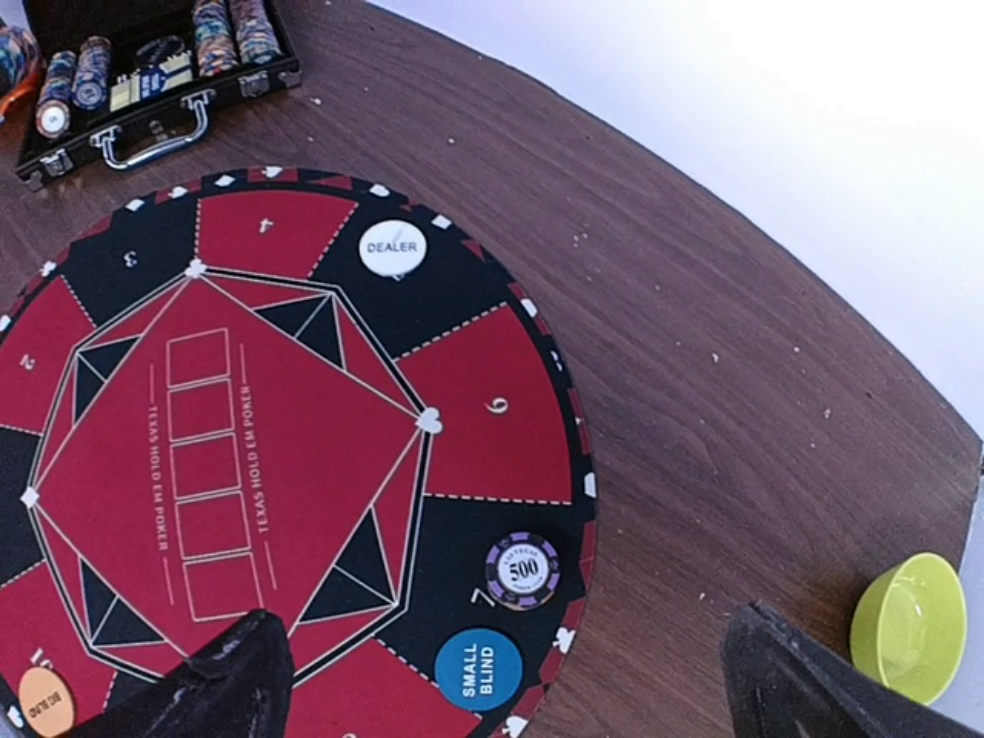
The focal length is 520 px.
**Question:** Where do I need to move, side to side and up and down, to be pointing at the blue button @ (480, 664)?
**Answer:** Just 1.2cm left and 16.7cm down.

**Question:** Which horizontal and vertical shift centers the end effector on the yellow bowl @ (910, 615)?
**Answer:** The move is 31.8cm right and 20.6cm down.

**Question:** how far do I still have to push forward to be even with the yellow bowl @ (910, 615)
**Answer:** Looks like 12.3cm.

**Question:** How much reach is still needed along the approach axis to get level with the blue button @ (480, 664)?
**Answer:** Something like 10.8cm.

